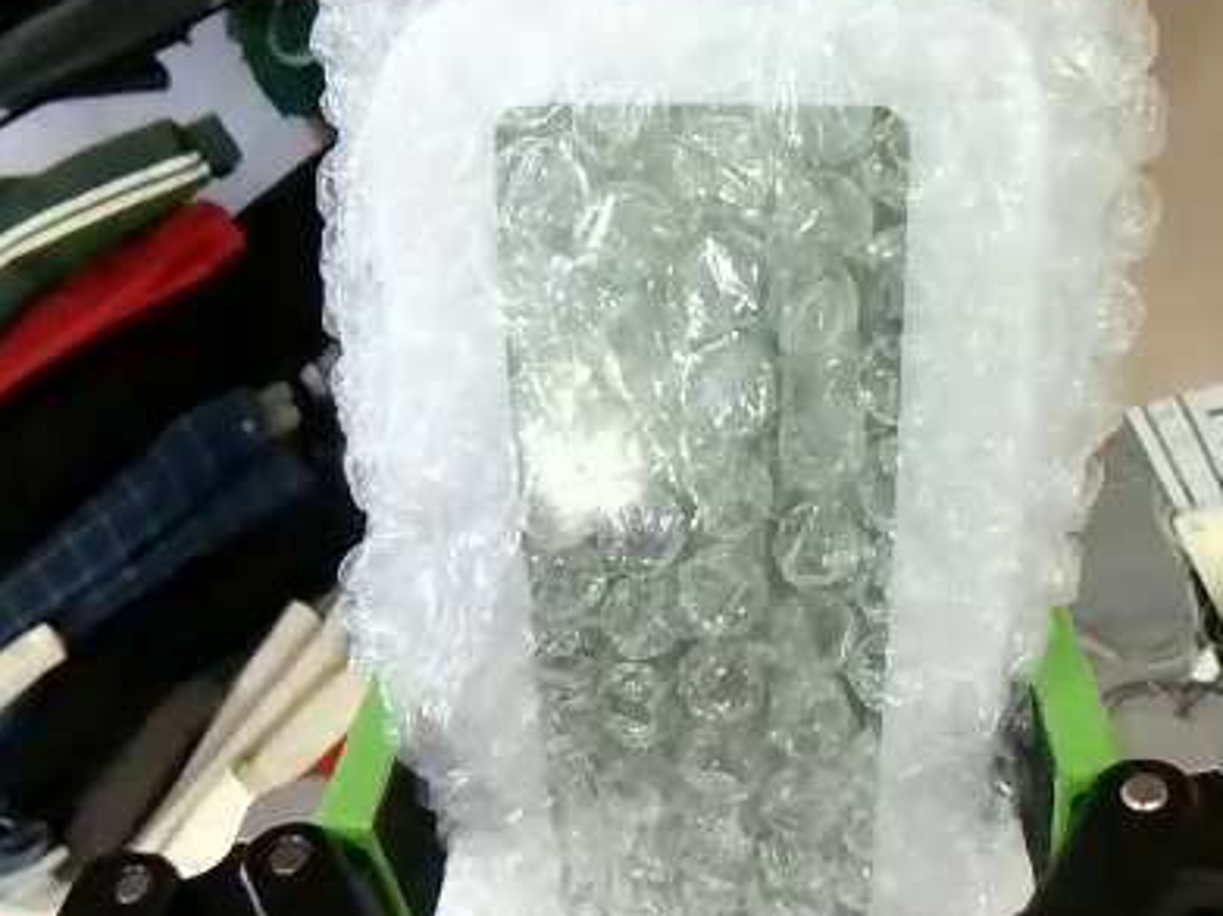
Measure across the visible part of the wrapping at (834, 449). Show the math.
Actual size ≈ 7.4 cm
Endpoints: (351, 464), (1099, 441)
Apparent size = sqrt((1099 - 351)^2 + (464 - 441)^2) = 748 px
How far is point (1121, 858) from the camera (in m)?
0.09
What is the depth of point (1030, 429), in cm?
10.2
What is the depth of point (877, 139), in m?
0.10
